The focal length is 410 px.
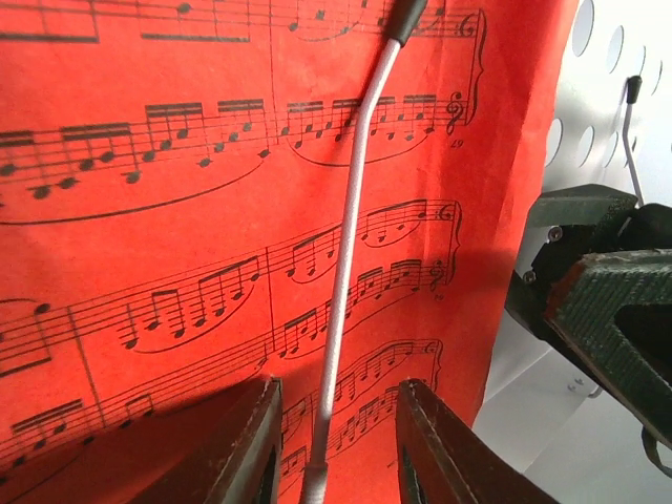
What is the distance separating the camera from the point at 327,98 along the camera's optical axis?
0.274 ft

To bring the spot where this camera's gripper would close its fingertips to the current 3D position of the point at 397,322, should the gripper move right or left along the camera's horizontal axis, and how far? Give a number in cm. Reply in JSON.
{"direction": "right", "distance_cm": 1.8}

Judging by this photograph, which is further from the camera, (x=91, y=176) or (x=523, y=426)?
(x=523, y=426)

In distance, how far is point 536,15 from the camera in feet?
0.30

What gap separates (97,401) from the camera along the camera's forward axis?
72 millimetres

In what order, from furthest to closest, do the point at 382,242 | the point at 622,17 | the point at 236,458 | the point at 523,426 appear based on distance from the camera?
the point at 523,426 → the point at 622,17 → the point at 382,242 → the point at 236,458

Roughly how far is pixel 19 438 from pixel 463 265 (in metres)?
0.11

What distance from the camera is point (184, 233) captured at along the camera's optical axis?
7.3 cm

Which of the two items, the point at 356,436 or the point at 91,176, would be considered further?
the point at 356,436

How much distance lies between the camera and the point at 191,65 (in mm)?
66

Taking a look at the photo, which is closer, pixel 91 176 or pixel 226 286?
pixel 91 176

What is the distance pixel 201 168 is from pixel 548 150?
160 millimetres

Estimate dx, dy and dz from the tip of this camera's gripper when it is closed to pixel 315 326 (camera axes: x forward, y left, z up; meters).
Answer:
(0.008, 0.005, 0.017)

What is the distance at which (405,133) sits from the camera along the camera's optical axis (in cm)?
10.3

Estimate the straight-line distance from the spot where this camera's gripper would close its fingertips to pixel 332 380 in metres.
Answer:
0.01

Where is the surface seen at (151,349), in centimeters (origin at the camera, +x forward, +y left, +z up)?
(7.6, 3.4, -1.7)

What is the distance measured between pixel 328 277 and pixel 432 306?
43mm

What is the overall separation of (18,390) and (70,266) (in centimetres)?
2.1

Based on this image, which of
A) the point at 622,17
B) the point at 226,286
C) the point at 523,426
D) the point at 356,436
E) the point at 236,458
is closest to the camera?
the point at 236,458

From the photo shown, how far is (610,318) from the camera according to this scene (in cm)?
9.8

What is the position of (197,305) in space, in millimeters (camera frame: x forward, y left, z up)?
(79, 26, -9)

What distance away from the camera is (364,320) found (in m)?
0.12

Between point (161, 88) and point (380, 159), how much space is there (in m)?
0.05

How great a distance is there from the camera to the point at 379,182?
10.2cm

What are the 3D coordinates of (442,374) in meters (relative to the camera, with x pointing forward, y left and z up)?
(0.142, -0.037, -0.041)

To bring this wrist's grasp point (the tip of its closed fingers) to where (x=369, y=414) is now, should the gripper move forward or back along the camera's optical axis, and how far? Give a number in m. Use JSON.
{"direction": "forward", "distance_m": 0.040}
